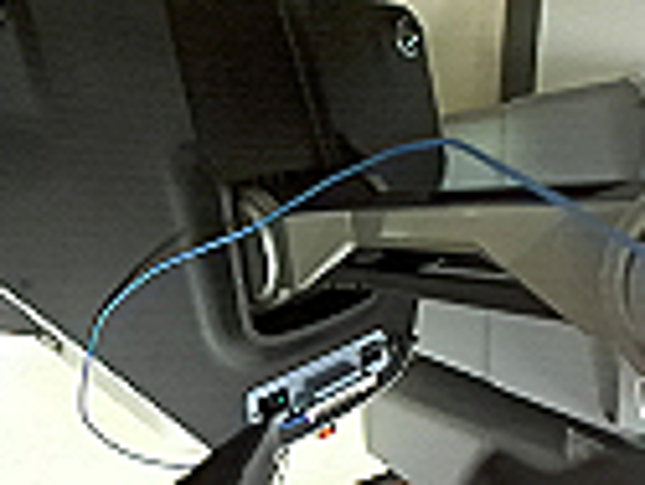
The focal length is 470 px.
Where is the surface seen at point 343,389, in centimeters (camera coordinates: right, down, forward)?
(2.5, 17.8, 56.5)

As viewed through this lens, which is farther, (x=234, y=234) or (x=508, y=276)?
(x=234, y=234)

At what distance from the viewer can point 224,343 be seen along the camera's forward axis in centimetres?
49.0

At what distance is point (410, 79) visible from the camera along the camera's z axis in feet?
2.322

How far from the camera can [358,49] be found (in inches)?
25.39

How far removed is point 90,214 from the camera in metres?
0.435

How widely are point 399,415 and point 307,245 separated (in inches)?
28.58

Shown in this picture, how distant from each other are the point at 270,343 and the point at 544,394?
514mm

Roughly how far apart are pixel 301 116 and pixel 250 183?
0.128m

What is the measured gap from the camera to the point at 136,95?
0.461 meters

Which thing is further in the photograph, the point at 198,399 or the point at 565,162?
the point at 565,162

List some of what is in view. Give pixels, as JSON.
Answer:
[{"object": "blue cable", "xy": [167, 265]}]

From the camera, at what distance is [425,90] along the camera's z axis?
0.725 meters

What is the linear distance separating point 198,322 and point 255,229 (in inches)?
4.58

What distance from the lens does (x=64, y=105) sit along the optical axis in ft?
1.415

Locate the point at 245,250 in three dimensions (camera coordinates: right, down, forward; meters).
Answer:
(-0.076, 0.008, 0.469)

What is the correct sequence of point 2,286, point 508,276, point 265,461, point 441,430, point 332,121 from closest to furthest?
point 265,461
point 508,276
point 2,286
point 332,121
point 441,430

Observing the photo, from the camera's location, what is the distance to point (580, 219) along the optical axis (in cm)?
23.4
